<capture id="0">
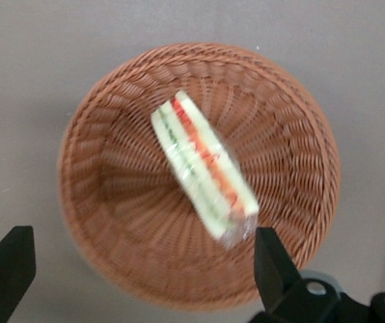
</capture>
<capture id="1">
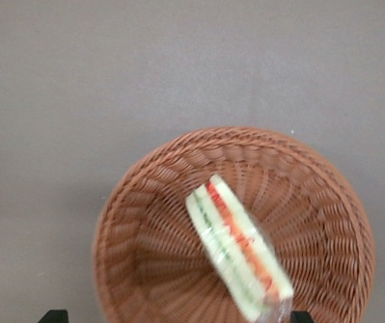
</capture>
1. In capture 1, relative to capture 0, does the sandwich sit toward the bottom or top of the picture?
bottom
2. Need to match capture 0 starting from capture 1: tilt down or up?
down
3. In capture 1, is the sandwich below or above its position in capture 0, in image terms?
below
